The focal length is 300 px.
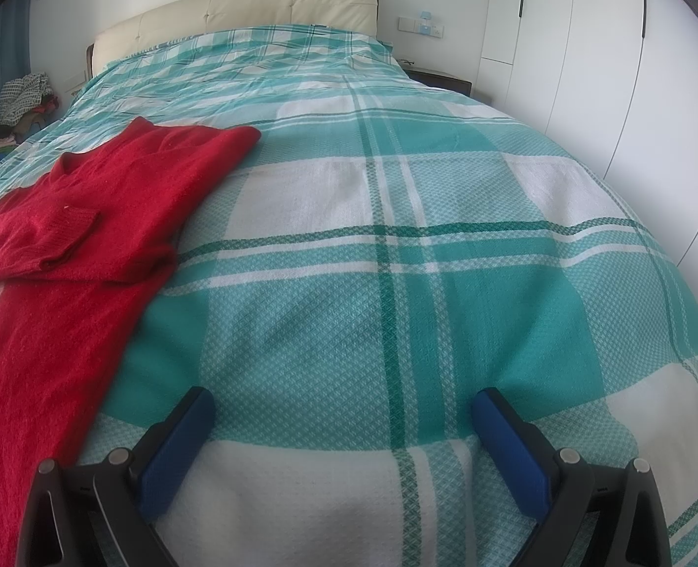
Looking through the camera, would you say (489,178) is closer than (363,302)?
No

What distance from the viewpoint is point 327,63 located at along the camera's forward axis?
807mm

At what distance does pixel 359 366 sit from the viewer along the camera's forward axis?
10.3 cm

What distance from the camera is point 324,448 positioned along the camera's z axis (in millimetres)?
86

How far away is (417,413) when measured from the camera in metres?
0.094

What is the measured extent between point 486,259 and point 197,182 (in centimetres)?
16.1

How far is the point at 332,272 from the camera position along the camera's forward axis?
128mm

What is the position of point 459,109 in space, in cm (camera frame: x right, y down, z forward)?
(11.9, -18.9, 27.4)

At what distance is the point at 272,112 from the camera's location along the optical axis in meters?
0.269

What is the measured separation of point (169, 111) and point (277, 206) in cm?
41.4

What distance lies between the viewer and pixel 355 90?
13.32 inches

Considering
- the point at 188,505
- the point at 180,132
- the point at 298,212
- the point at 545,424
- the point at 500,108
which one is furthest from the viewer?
the point at 500,108

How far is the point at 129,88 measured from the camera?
85.7cm

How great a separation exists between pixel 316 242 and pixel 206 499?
0.114 meters

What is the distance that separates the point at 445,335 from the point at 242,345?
77 mm

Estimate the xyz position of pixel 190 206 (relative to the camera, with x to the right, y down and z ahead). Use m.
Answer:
(-0.088, -0.045, 0.150)

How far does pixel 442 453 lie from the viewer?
0.085 m

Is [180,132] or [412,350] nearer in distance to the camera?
[412,350]

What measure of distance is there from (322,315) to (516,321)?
0.261ft

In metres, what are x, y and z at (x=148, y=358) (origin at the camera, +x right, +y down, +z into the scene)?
(-0.080, 0.029, 0.099)

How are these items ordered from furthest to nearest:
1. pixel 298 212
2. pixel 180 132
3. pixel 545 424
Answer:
pixel 180 132, pixel 298 212, pixel 545 424

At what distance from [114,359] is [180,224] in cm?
8.2
